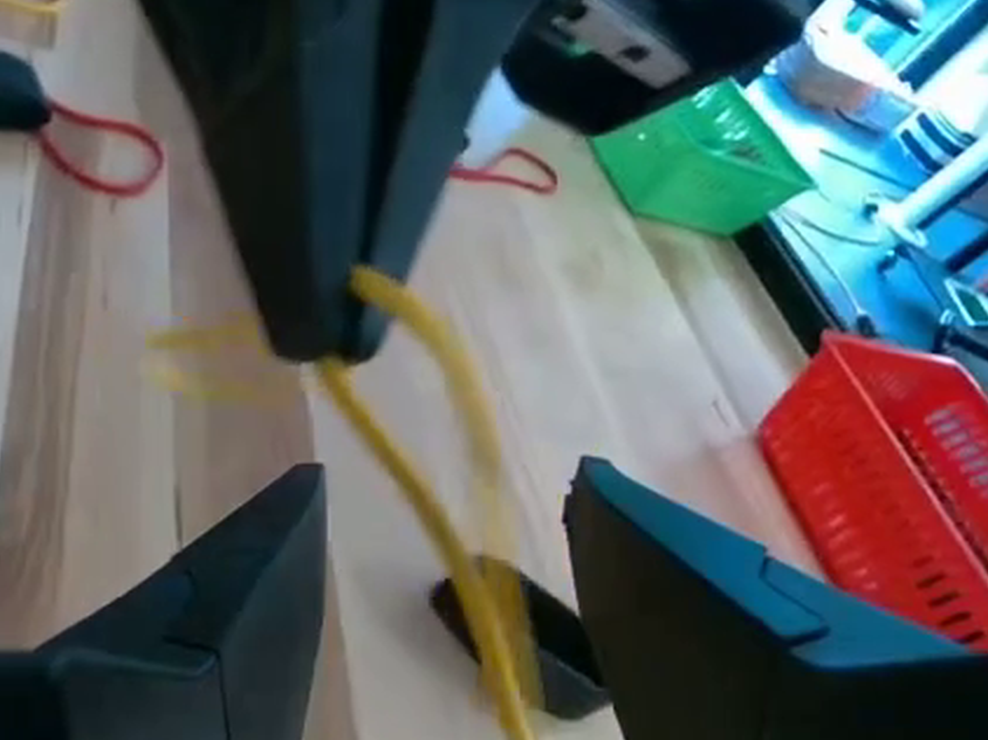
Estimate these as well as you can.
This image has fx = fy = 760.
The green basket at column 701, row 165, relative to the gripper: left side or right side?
right

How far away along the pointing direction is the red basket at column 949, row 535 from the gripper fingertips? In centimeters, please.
13.4 centimeters

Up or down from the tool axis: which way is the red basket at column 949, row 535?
down

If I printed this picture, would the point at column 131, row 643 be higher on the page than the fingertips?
no

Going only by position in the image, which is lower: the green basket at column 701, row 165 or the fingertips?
the fingertips

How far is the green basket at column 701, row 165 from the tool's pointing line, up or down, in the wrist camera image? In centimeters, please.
1.3 centimeters up

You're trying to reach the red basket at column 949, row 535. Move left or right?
right

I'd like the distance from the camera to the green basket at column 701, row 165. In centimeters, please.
40.4 centimeters

